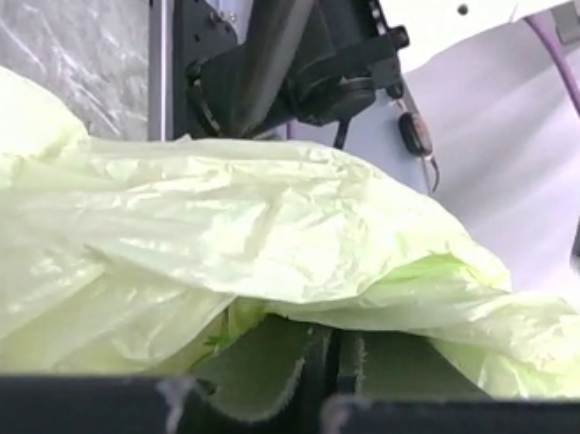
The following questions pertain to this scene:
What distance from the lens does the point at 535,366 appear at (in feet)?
0.33

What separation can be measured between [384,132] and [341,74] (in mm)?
481

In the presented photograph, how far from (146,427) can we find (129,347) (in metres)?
0.06

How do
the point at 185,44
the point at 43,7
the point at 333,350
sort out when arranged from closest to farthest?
the point at 333,350 → the point at 43,7 → the point at 185,44

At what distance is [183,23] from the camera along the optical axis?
1.629 ft

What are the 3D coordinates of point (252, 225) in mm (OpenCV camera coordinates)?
(-5, 1, 99)

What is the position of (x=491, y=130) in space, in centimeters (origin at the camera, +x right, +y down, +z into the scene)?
(37.3, -16.0, 123.6)

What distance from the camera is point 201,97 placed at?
1.553ft

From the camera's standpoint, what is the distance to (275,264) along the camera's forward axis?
0.10m

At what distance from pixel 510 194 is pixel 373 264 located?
1391mm

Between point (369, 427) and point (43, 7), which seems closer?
point (369, 427)

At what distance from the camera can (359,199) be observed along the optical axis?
0.11m

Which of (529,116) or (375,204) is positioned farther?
(529,116)

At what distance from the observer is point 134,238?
3.77 inches

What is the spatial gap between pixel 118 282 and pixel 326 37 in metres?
0.34

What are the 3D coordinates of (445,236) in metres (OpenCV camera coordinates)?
(0.024, 0.003, 0.106)

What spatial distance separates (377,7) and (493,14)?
0.232ft

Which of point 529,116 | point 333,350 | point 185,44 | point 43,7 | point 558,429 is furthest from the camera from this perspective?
point 529,116

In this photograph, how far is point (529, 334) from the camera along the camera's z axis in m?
0.10

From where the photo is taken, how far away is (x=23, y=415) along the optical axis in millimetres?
35

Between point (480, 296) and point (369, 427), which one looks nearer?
point (369, 427)

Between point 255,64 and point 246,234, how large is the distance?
4.1 centimetres

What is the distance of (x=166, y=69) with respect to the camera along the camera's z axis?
470 mm
